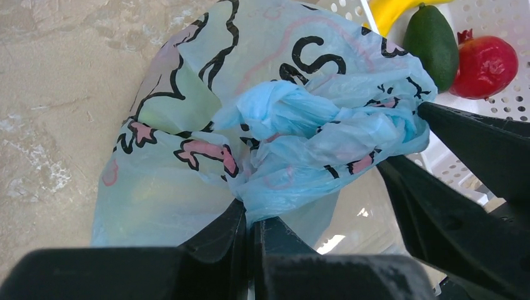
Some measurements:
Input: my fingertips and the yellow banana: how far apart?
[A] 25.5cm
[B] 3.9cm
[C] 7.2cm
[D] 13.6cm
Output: A
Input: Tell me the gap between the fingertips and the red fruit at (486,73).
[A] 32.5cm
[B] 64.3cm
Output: A
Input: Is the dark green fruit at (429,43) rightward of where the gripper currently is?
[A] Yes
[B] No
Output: A
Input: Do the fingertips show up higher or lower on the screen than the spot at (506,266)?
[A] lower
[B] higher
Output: B
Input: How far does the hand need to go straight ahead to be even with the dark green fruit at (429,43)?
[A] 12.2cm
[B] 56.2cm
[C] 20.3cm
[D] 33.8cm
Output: C
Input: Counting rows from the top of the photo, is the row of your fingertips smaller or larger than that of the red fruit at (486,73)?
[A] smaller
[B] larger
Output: B
